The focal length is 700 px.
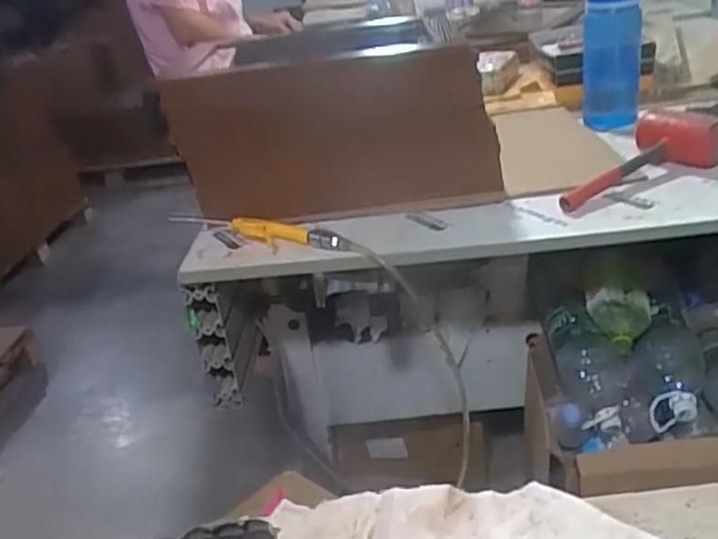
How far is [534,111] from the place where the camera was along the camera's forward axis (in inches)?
60.99

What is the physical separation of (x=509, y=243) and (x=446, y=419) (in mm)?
768

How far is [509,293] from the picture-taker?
140.7cm

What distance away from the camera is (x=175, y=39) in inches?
88.46

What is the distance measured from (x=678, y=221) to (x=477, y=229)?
28.2 cm

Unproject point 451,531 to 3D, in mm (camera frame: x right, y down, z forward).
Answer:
(64, 182, 484)

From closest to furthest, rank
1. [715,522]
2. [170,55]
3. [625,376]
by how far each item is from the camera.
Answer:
[715,522] < [625,376] < [170,55]

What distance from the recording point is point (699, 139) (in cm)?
107.5

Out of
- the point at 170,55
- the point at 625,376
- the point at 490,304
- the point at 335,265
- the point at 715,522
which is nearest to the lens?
the point at 715,522

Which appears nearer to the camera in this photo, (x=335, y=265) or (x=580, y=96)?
(x=335, y=265)

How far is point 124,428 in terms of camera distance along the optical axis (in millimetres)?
2591

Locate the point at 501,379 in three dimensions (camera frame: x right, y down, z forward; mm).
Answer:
(309, 239, 1509)

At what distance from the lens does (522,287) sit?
4.570ft

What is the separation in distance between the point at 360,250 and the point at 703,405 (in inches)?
26.08

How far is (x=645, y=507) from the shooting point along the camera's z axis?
0.490 m

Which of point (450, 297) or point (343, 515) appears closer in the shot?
point (343, 515)

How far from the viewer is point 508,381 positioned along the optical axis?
150.9 cm

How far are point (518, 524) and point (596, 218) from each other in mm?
623

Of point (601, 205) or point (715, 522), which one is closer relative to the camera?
point (715, 522)

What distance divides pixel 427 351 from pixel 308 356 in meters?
0.270

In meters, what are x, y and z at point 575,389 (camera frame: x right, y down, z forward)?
(0.414, 0.228, 1.317)

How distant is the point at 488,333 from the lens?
58.35 inches

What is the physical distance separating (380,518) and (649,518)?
0.189 metres
